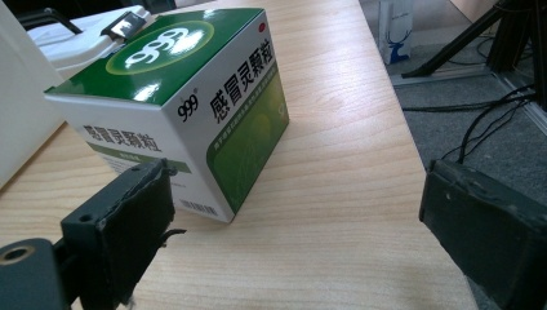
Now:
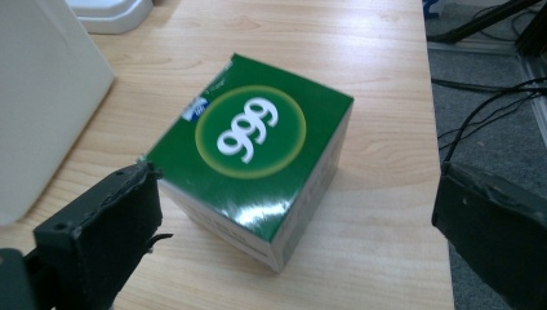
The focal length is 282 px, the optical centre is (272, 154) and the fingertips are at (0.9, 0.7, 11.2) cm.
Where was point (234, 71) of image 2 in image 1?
[156, 23]
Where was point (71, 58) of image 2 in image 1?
[27, 76]
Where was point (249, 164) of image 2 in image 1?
[152, 63]
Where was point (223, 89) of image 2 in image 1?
[143, 33]
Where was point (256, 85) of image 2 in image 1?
[173, 24]
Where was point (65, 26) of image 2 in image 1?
[20, 46]
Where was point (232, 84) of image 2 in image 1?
[152, 29]
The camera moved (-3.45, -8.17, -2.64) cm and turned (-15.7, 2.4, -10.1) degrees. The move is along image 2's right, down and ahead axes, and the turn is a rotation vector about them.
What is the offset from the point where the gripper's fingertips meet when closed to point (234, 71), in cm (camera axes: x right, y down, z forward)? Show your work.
In image 1: (156, 23)
Lens distortion: small
Without the rotation = (156, 23) rotated by (15.7, -2.4, 10.1) degrees = (154, -118)
Shift in y = -118 - 71 = -189 px
Pixels from centre = -118 - 154 = -272 px
Depth = (focal length * move down - pixels from centre * move ahead) / shift = (282 * (-8.17) - (-272) * (-2.64)) / (-189) = (-2303.94 - 718.08) / (-189) = -3022.02 / (-189) = 16.0 cm
Right of the camera = (x - centre x) * depth / focal length = (234 - 272) * 16.0 / 282 = -2.2 cm
Down from the camera = (y - centre y) * depth / focal length = (71 - 154) * 16.0 / 282 = -4.7 cm
Offset = (right, down, depth) - fingertips = (-2.2, -4.7, 16.0) - (0.9, 0.7, 11.2) = (-3.1, -5.4, 4.8) cm
Is that point where the fingertips would close? no
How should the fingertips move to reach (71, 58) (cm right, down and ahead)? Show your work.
In image 1: (27, 76)
Lens distortion: small
Without the rotation = (27, 76) rotated by (15.7, -2.4, 10.1) degrees = (-7, -77)
Shift in y = -77 - 58 = -135 px
Pixels from centre = -77 - 154 = -231 px
Depth = (focal length * move down - pixels from centre * move ahead) / shift = (282 * (-8.17) - (-231) * (-2.64)) / (-135) = (-2303.94 - 609.84) / (-135) = -2913.78 / (-135) = 21.6 cm
Right of the camera ~ -15.6 cm
Down from the camera ~ -7.4 cm
Offset = (right, down, depth) - fingertips = (-15.6, -7.4, 21.6) - (0.9, 0.7, 11.2) = (-16.5, -8.1, 10.4) cm
Is that point where the fingertips would close? no
